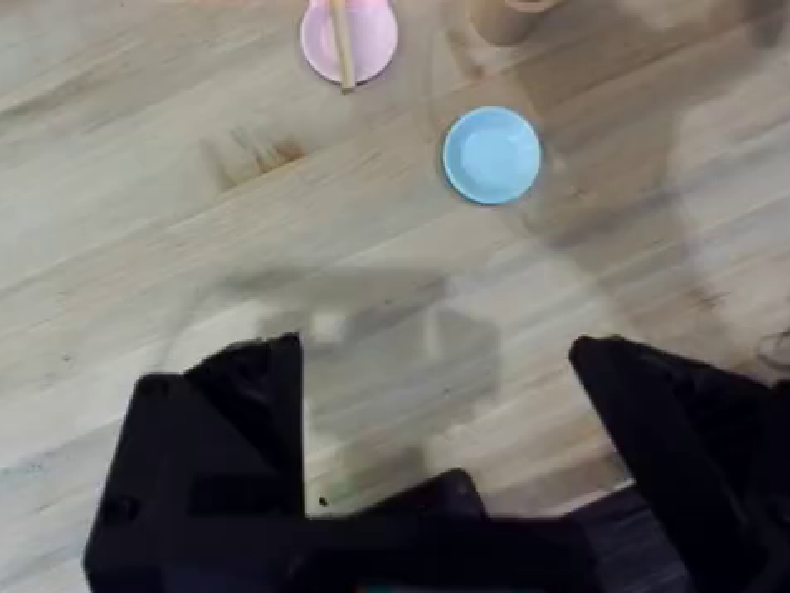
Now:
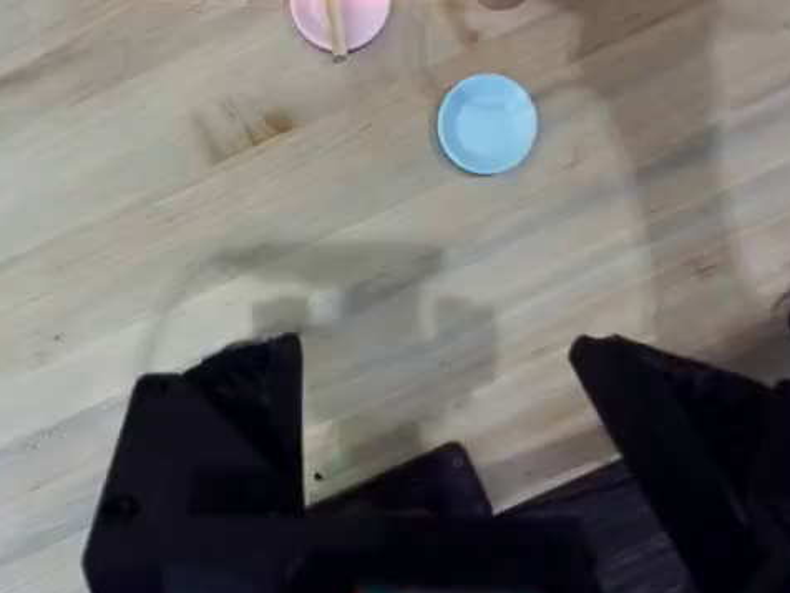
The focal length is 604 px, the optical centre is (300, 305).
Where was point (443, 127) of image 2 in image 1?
[449, 157]
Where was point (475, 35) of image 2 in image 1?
[480, 70]
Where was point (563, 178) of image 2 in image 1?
[567, 208]
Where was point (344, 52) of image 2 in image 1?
[352, 84]
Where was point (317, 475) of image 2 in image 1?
[322, 500]
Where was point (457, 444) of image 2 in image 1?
[462, 470]
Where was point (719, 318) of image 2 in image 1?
[724, 348]
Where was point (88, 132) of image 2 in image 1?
[103, 158]
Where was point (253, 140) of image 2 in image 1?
[263, 168]
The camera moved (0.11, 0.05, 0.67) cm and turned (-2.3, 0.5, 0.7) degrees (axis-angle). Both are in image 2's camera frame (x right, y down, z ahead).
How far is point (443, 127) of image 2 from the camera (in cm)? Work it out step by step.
Same point in image 1: (449, 157)
Lens distortion: small
Without the rotation = (449, 157) rotated by (2.3, -0.5, -0.7) degrees = (443, 130)
Disparity in y = 130 - 127 = 3 px, too small to triangulate
Depth: about 48.2 cm
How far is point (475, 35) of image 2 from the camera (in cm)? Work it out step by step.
Same point in image 1: (480, 70)
Lens distortion: small
Without the rotation = (480, 70) rotated by (2.3, -0.5, -0.7) degrees = (474, 40)
Disparity in y = 40 - 35 = 5 px, too small to triangulate
Depth: about 48.9 cm
